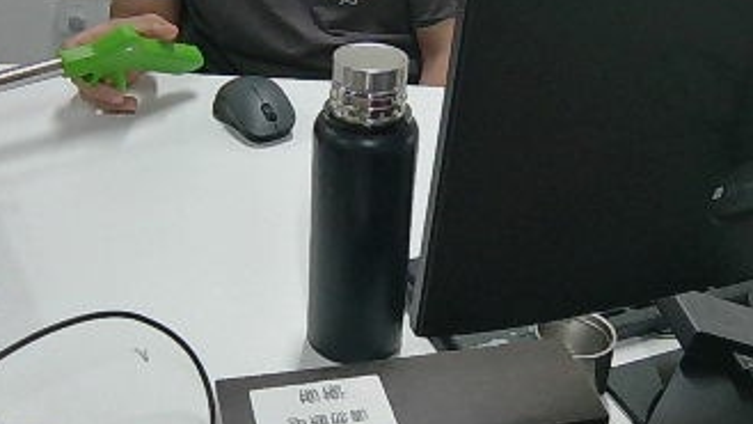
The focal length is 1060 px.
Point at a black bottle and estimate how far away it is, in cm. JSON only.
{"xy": [365, 156], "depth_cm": 67.8}
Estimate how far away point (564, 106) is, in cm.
51.7
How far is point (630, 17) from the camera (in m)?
0.501
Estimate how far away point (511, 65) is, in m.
0.491
